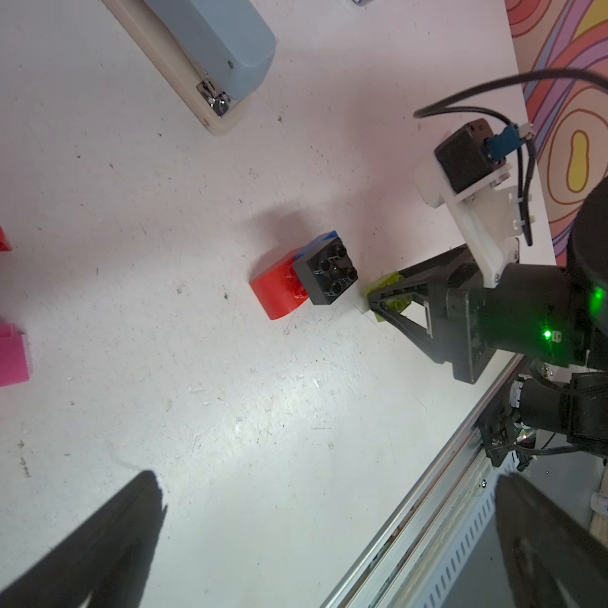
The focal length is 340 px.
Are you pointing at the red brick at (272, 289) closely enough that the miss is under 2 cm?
No
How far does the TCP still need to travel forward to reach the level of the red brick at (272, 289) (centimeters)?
15.7 cm
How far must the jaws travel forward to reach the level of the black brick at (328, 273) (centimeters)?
14.3 cm
